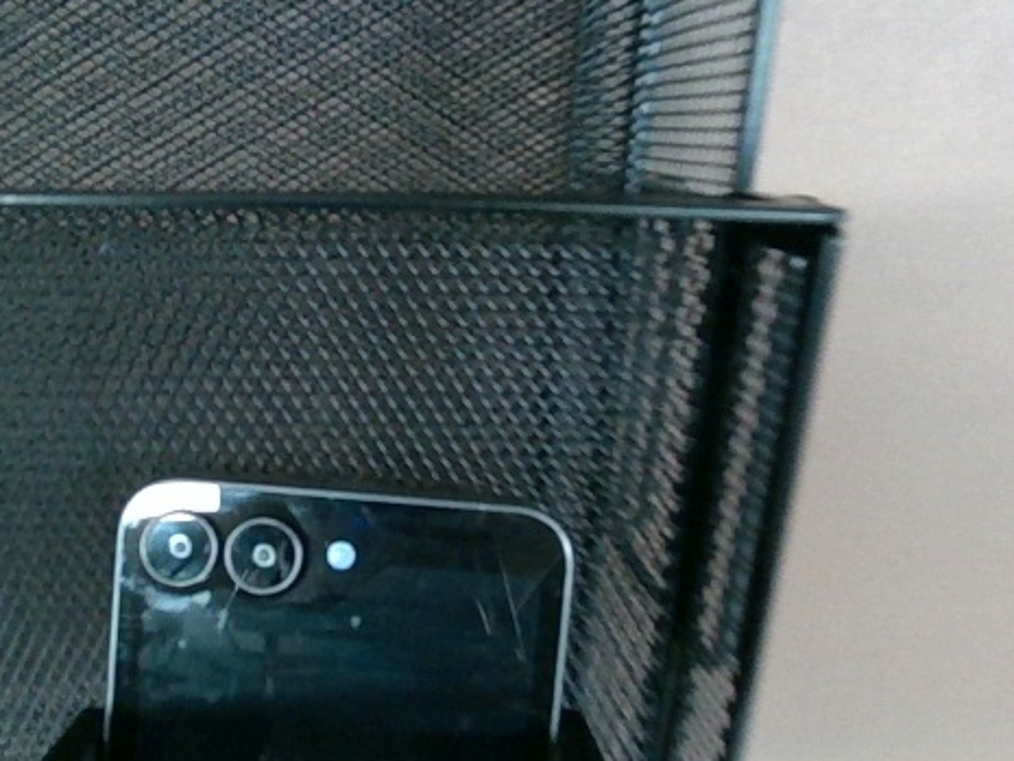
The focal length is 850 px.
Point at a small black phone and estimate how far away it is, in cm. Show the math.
Pixel: (339, 672)
Edges: (108, 714), (554, 740)
Span in pixels = sqrt((554 - 108)^2 + (740 - 714)^2) = 447 px
Real span ≈ 7.3 cm
Distance from the camera = focal length * real span / span in pixels = 850 * 7.3 / 447 = 13.9 cm
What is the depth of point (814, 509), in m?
0.30
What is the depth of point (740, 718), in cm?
15.4
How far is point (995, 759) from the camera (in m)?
0.34
